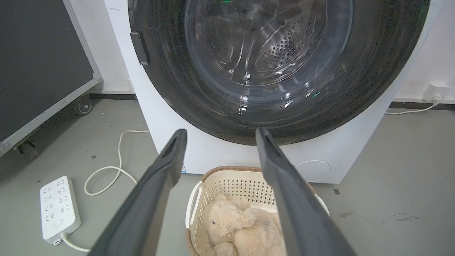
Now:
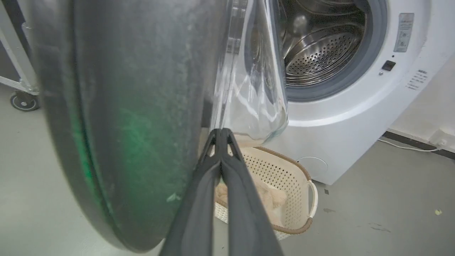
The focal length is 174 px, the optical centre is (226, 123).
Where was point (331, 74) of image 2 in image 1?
[306, 59]
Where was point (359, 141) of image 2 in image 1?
[359, 130]
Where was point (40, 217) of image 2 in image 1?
out of view
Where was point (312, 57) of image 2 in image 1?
[279, 46]
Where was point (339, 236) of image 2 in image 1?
[366, 244]
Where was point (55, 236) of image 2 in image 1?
out of view
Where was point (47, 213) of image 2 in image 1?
out of view
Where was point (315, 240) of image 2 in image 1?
out of view
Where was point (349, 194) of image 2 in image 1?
[362, 186]
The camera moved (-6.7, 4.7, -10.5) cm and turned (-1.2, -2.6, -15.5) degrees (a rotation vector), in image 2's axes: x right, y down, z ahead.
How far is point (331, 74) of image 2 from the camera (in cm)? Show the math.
Same point in image 1: (306, 59)
Lens distortion: small
Corrected for the turn = (306, 59) rotated by (1.2, 2.6, 15.5) degrees = (332, 79)
Shift in y = 79 - 74 = 5 px, too small to triangulate
Depth by eye: about 47.0 cm
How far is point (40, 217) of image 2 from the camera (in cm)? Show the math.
Same point in image 1: out of view, so can't triangulate
Depth by eye: about 46.8 cm
